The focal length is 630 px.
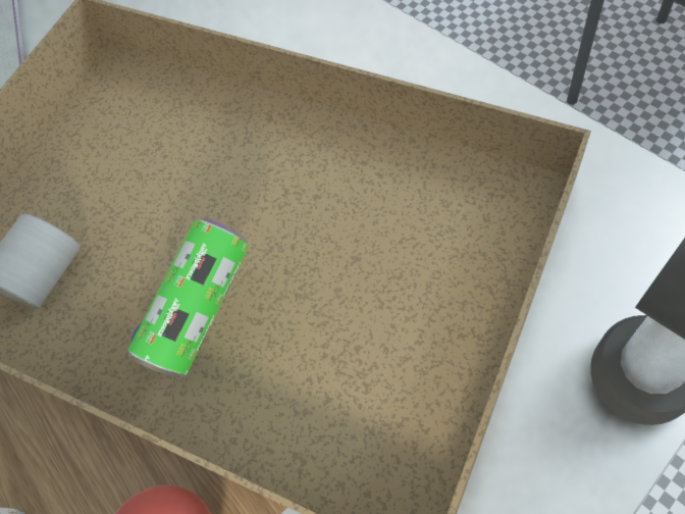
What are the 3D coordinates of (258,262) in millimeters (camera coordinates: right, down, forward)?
(-85, 6, 640)

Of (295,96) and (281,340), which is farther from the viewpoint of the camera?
(295,96)

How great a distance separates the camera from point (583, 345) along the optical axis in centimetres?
55.4

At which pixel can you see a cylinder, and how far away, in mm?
(29, 261), 617 mm

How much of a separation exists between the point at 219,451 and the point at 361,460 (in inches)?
5.00

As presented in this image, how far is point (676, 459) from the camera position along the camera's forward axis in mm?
1199

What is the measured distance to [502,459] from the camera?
523 mm

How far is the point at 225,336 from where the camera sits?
610 millimetres

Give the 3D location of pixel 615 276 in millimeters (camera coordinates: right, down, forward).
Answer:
(258, 19, 577)

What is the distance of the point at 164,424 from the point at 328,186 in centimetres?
28.5

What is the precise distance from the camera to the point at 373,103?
2.203ft

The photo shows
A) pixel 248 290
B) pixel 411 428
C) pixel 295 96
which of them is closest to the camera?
pixel 411 428

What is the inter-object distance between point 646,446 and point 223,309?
15.85 inches

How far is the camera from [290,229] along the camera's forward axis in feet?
2.14

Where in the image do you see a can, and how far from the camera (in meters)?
[189, 298], 0.535 meters

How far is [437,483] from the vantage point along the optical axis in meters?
0.52

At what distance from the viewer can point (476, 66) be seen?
71.5cm

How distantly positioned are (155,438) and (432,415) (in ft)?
0.75
